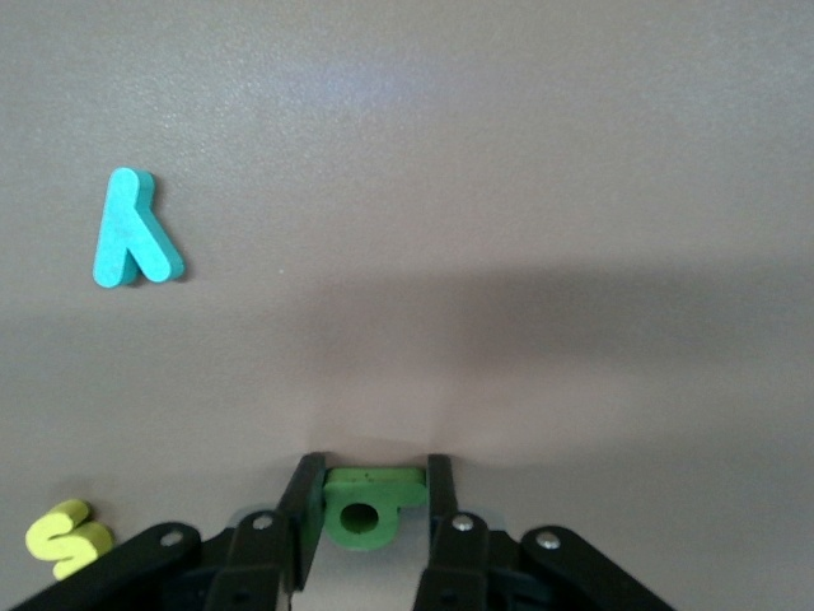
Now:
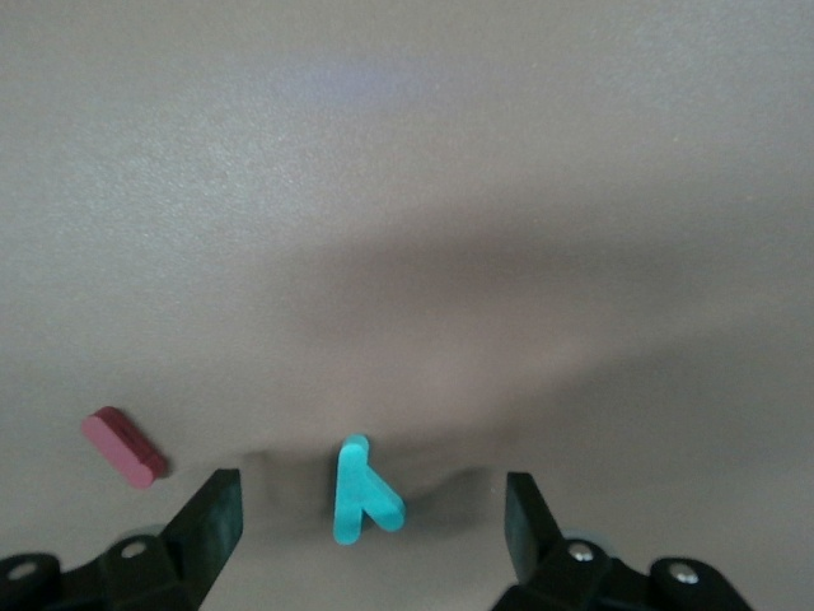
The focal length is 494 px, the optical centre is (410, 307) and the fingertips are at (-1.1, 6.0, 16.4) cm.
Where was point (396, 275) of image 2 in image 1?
out of view
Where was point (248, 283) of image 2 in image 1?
out of view
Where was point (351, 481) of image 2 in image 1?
[118, 211]
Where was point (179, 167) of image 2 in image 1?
out of view
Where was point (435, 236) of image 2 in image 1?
out of view
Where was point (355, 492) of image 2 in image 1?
[121, 226]
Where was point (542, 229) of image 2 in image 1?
out of view
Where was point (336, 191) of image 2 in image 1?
out of view
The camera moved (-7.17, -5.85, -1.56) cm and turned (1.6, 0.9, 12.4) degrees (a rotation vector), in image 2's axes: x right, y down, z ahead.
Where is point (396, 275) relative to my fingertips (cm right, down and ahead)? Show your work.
Match in image 1: out of view, so can't triangulate
Depth ≈ 15.0 cm
Right of the camera = (x - centre x) × depth / focal length = (396 - 410) × 15.0 / 494 = -0.4 cm
Down from the camera = (y - centre y) × depth / focal length = (275 - 307) × 15.0 / 494 = -1.0 cm
From the fingertips = (right, down, depth) - fingertips = (-0.4, -1.0, 15.0) - (-1.1, 6.0, 16.4) = (0.7, -7.0, -1.4) cm
Is that point where the fingertips would close? no
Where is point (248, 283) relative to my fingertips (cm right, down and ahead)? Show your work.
Match in image 1: out of view, so can't triangulate
Depth ≈ 15.0 cm
Right of the camera = (x - centre x) × depth / focal length = (248 - 410) × 15.0 / 494 = -4.9 cm
Down from the camera = (y - centre y) × depth / focal length = (283 - 307) × 15.0 / 494 = -0.7 cm
From the fingertips = (right, down, depth) - fingertips = (-4.9, -0.7, 15.0) - (-1.1, 6.0, 16.4) = (-3.8, -6.7, -1.4) cm
Is that point where the fingertips would close? no
